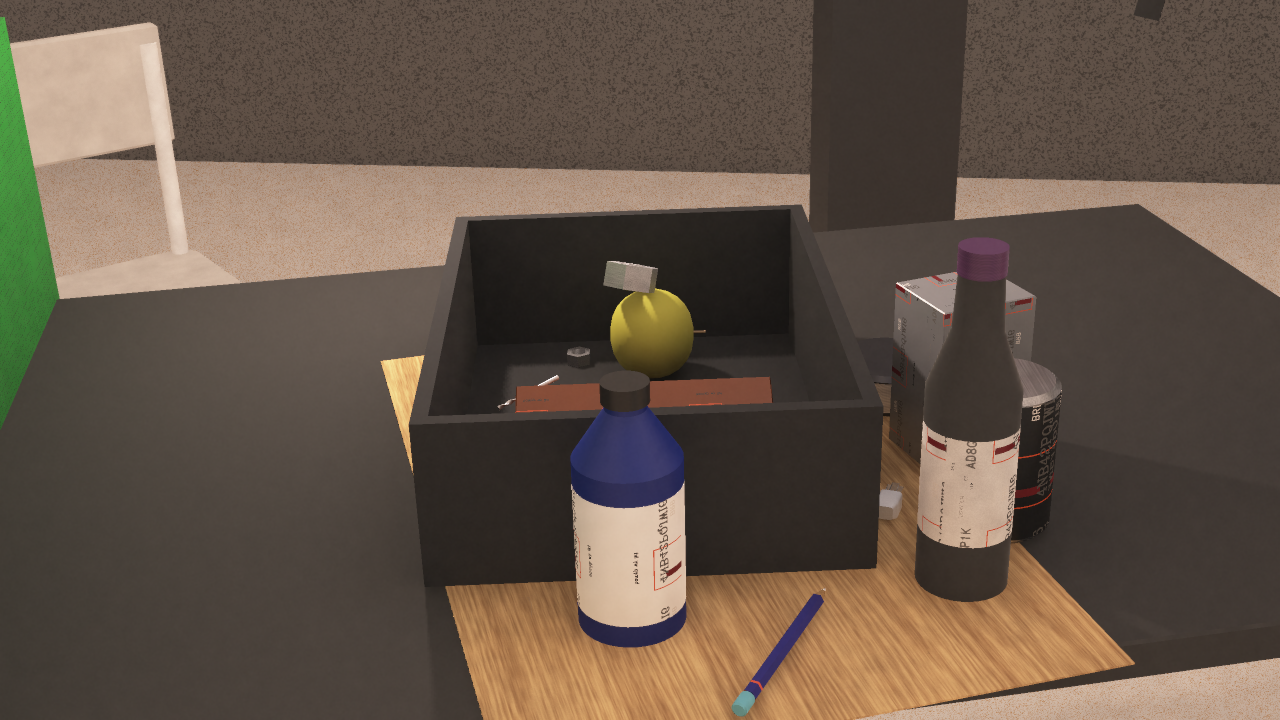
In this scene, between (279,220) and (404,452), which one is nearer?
(404,452)

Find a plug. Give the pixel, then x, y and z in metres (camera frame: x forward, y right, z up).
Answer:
[890,501], at (1.077, 0.175, -0.099)

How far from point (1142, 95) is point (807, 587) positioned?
357.0cm

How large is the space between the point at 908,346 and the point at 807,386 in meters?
0.140

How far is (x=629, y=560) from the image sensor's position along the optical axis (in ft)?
3.034

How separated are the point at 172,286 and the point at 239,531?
1508 millimetres

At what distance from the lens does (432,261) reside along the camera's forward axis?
389.2 centimetres

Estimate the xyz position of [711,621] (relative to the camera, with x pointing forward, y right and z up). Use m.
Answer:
(0.974, 0.045, -0.165)

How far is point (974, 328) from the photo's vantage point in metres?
0.925

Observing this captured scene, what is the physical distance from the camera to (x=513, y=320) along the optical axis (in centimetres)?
136.4

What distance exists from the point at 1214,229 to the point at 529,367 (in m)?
3.079

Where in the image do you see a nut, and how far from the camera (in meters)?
(630, 277), 1.245 meters

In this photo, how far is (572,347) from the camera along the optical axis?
1.363 meters

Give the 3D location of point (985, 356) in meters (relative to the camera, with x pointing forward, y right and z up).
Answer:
(0.927, 0.208, 0.002)

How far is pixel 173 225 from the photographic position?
262.1 centimetres

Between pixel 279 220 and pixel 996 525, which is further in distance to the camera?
pixel 279 220

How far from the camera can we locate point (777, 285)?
135.9cm

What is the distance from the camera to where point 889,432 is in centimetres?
119.1

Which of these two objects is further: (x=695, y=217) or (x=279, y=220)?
(x=279, y=220)
